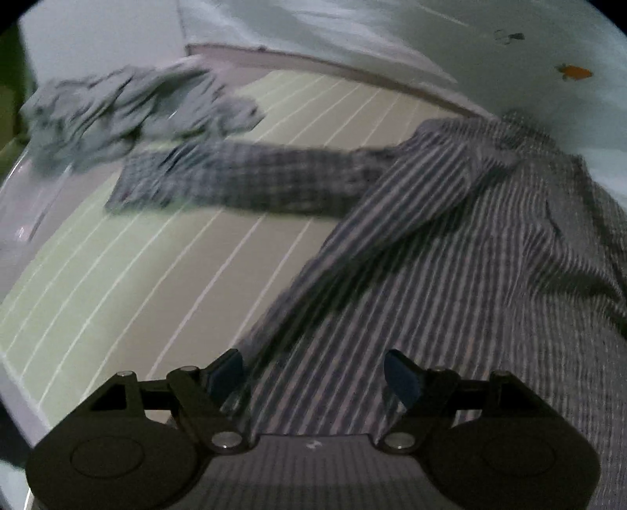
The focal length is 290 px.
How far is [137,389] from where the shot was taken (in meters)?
0.076

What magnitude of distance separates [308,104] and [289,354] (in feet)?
1.239

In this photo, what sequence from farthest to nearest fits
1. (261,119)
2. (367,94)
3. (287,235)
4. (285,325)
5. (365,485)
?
(367,94) → (261,119) → (287,235) → (285,325) → (365,485)

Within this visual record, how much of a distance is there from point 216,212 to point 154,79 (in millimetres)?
257

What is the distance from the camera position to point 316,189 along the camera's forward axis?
240mm

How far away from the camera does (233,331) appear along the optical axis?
19.1cm

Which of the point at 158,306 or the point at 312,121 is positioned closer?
the point at 158,306

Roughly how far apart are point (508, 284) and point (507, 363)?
71 mm

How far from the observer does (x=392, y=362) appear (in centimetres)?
12.6

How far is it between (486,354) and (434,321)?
4.9cm

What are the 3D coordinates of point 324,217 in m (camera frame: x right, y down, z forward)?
(0.007, -0.056, 0.255)

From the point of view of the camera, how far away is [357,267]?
19.9 cm

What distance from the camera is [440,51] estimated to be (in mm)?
346

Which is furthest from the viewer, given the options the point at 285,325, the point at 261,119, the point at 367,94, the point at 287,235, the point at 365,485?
the point at 367,94

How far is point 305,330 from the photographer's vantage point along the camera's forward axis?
181mm

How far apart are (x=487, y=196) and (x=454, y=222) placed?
0.072 meters

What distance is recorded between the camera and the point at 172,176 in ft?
0.823

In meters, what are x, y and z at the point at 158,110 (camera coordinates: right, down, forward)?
(-0.229, -0.245, 0.321)

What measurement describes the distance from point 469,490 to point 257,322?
172 mm

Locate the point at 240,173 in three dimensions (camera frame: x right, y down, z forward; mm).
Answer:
(-67, -94, 237)

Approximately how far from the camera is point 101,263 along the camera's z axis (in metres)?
0.209

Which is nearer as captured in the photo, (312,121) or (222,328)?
(222,328)

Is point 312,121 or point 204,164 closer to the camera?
point 204,164
